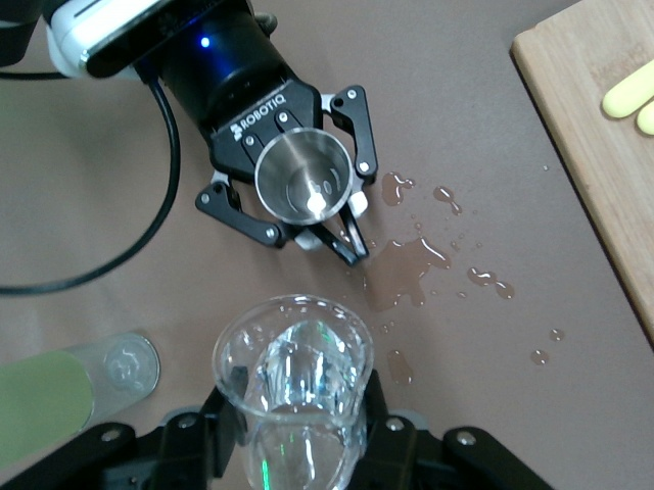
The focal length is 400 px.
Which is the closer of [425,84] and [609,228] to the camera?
[609,228]

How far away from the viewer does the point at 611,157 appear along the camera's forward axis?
281mm

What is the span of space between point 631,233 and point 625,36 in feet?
0.46

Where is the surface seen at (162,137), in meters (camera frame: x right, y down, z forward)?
(-0.169, -0.111, 0.399)

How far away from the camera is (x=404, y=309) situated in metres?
0.34

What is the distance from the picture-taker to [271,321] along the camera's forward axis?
16.8 centimetres

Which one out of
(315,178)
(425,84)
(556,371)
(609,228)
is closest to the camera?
(315,178)

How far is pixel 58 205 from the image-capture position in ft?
1.42

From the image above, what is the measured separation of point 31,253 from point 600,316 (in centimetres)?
56.5

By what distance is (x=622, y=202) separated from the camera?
0.917ft

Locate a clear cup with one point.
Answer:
(292,362)

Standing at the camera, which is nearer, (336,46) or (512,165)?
(512,165)

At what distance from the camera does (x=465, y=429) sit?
0.359 feet

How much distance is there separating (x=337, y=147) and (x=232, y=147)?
0.06m

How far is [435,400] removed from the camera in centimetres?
33.0

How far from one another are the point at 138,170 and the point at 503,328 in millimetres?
377

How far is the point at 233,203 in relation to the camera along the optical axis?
222 mm

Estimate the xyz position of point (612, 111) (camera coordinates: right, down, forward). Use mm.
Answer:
(200, -96, 277)
